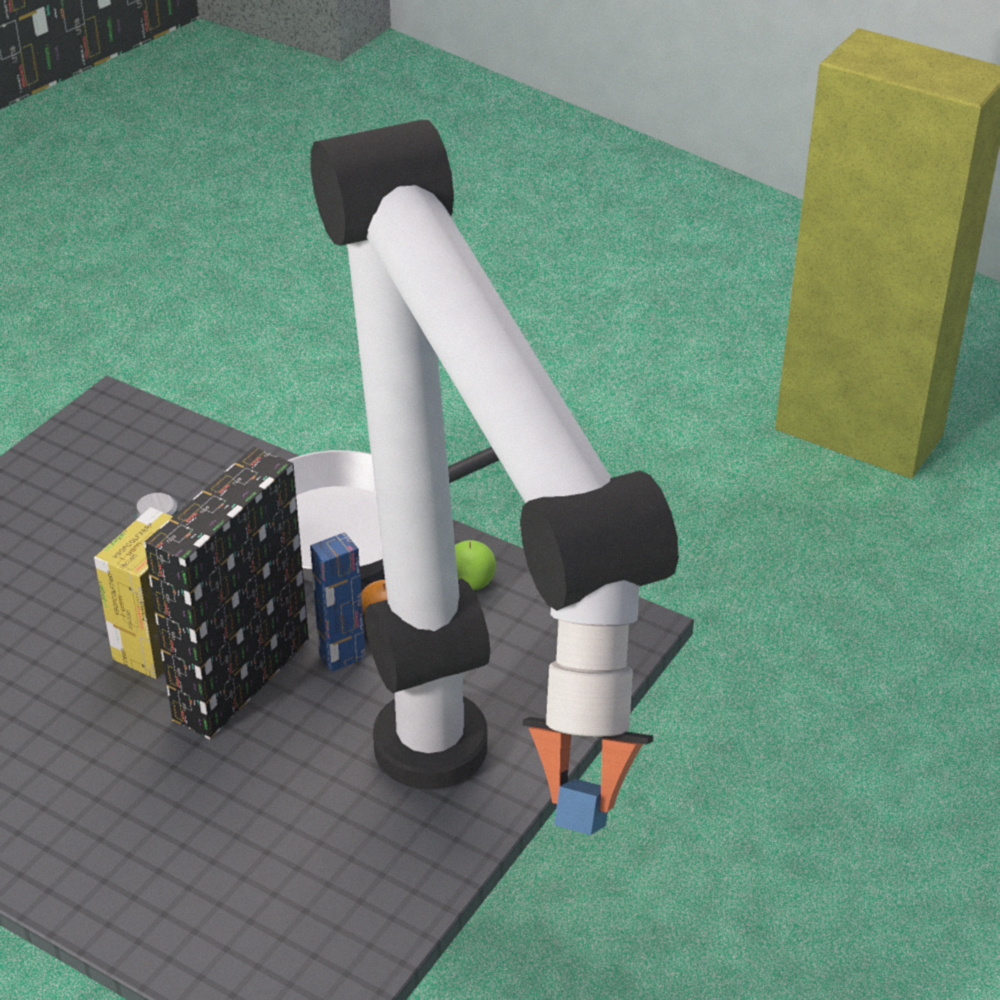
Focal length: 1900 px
Question: check: width of the block at 580,807 < 0.3 feet?
Answer: Yep.

Question: How wide does the hand have to open to take the box at 338,601? (Unit: feet)
Answer: Approximately 0.2 feet.

Question: depth of the block at 580,807
(Unit: feet)
Answer: Roughly 5.6 feet from the viewpoint.

Question: Determine the distance from the block at 580,807 to the box at 338,601. (Unit: feet)
Answer: I get 2.0 feet.

